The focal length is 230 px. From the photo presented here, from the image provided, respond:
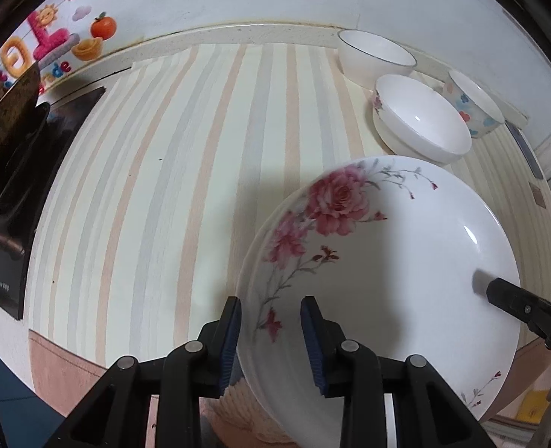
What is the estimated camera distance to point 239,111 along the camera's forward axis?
22.7 cm

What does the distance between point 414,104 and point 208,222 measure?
250 millimetres

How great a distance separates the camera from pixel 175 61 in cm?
28.3

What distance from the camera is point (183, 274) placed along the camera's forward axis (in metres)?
0.16

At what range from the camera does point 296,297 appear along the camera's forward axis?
12.7 centimetres

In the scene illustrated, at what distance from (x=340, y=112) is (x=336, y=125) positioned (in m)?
0.03

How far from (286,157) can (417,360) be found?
0.18 m

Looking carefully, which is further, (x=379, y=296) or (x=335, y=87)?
(x=335, y=87)

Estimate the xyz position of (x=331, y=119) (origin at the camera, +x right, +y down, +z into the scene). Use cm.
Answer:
(6.0, -11.3, 22.5)

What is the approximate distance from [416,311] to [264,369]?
0.12 m

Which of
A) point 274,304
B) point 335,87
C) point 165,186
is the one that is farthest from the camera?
point 335,87

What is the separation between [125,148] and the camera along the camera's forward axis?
0.21 metres

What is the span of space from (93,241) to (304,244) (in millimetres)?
195

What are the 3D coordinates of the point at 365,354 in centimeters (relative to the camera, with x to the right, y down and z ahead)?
(3.1, 4.3, 6.5)

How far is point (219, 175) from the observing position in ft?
0.64

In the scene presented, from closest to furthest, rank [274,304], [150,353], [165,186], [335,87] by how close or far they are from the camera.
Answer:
[274,304] < [150,353] < [165,186] < [335,87]

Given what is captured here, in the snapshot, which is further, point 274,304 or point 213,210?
point 213,210

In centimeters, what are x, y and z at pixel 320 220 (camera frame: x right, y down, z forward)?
(2.7, -0.2, 13.7)

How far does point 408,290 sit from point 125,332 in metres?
0.22

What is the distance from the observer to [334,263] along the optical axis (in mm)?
141

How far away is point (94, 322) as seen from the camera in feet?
0.47

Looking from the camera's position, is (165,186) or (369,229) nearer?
(369,229)

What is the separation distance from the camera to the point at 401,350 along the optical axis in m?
0.13
